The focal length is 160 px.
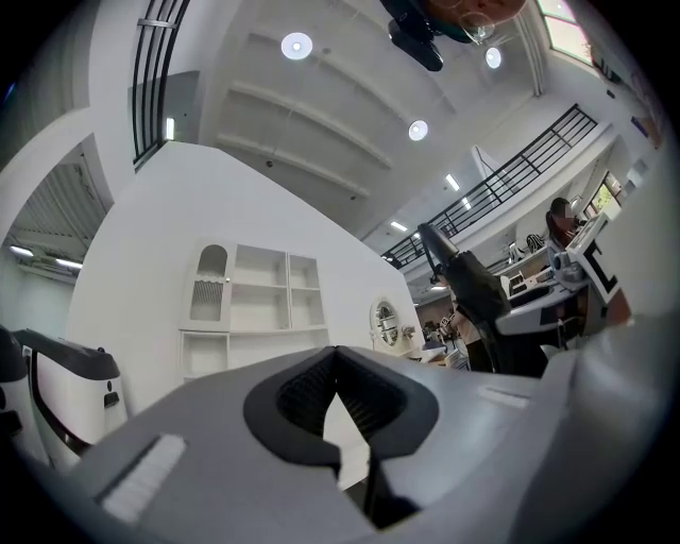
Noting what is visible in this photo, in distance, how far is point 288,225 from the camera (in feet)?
5.846

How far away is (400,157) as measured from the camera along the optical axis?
4565 millimetres

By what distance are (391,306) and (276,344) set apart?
4.985 feet

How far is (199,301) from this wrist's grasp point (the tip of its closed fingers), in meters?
1.065

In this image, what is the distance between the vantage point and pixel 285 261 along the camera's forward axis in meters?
1.269

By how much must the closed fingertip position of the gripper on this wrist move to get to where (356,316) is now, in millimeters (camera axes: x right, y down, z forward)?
(209, 462, 1619)

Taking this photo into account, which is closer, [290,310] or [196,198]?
[290,310]

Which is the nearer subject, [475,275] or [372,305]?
[475,275]

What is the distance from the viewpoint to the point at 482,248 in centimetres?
331.0

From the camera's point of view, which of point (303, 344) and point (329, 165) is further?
point (329, 165)

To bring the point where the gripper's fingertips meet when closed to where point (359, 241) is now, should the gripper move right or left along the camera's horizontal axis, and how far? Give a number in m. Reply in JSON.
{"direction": "right", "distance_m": 0.350}

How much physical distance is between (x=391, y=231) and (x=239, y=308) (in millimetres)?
6391

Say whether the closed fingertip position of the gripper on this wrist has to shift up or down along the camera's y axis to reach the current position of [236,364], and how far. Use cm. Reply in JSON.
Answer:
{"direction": "down", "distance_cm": 61.8}

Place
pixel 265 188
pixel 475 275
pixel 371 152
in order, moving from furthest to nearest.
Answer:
pixel 371 152
pixel 265 188
pixel 475 275

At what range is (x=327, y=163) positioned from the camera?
184.95 inches

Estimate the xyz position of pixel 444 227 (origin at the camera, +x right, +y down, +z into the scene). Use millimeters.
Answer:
(3192, -1242, 4153)

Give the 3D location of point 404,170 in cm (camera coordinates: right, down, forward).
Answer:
(238.6, -352.1, 490.6)

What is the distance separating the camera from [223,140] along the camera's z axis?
3253 mm

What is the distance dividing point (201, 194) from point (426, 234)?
1992mm

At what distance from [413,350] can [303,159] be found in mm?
5652

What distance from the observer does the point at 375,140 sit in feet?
13.667

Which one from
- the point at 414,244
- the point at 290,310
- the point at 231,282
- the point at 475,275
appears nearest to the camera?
the point at 475,275

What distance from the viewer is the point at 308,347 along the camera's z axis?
4.189ft

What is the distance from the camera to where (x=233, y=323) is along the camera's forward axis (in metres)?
1.036

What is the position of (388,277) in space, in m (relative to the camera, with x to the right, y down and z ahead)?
(0.819, 0.130, 2.479)

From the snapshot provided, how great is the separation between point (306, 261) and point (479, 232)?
4262mm

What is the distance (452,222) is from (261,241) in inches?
187.51
